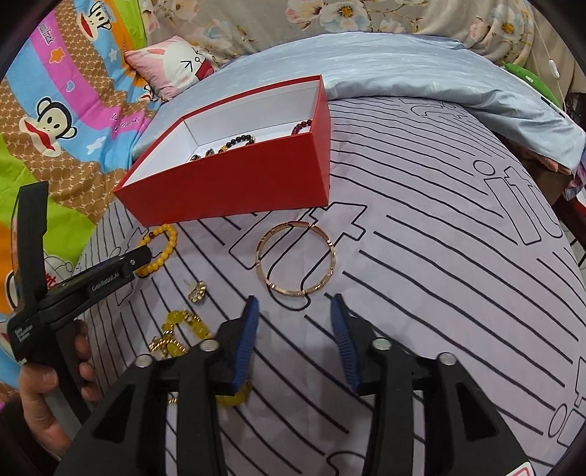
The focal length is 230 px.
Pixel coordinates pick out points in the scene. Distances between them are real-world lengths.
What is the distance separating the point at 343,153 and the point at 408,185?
77 millimetres

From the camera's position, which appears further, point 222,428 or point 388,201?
point 388,201

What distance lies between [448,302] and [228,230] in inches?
6.99

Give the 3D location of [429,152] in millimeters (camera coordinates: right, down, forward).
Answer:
(136, -94, 185)

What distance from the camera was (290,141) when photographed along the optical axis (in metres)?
0.133

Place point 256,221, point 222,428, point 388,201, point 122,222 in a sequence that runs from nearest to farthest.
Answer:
1. point 222,428
2. point 388,201
3. point 256,221
4. point 122,222

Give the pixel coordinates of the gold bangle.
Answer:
(296,258)

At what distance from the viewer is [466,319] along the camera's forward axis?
0.101 m

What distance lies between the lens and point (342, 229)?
16.3 cm

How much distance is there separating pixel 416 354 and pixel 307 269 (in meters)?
0.089

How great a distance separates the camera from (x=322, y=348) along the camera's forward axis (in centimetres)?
12.0

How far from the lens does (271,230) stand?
0.179 m

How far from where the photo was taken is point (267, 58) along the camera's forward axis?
0.660m

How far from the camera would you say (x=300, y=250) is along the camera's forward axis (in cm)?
16.3

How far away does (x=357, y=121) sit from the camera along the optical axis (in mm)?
249

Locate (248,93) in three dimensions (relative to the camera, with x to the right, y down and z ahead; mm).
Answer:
(-63, -212, 257)

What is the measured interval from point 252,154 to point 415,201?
12.8 centimetres

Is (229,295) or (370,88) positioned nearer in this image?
(229,295)
